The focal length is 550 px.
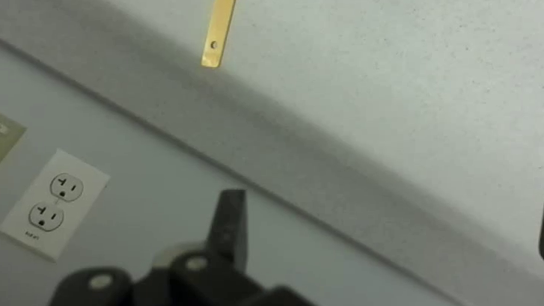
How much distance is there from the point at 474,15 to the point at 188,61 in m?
0.359

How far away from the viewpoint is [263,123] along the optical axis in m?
0.732

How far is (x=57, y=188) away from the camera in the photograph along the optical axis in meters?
0.613

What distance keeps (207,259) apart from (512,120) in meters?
0.557

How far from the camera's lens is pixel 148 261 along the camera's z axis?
0.619 meters

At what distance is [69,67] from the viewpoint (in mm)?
664

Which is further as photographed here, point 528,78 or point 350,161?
point 350,161

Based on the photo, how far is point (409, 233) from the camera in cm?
75.5

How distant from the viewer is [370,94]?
0.645 meters

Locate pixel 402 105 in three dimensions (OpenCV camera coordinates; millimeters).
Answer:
(154, -56, 639)

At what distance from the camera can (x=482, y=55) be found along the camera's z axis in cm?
54.2

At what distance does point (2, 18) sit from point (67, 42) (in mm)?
77

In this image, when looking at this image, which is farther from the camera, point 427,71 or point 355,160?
point 355,160

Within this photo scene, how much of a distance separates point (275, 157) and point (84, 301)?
2.031 feet

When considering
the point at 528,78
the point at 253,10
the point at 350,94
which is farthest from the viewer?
the point at 350,94

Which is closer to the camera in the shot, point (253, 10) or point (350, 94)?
point (253, 10)

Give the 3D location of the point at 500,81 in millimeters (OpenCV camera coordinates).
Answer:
(236, -74, 560)

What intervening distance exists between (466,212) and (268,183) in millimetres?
285

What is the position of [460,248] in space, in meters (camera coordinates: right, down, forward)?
(0.268, 0.136, 0.778)

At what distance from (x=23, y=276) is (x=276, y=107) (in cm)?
35.4

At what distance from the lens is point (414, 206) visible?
776mm

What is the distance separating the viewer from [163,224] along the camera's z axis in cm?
64.1

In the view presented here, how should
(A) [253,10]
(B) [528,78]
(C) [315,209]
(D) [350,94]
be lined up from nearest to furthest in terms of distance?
(B) [528,78], (A) [253,10], (D) [350,94], (C) [315,209]
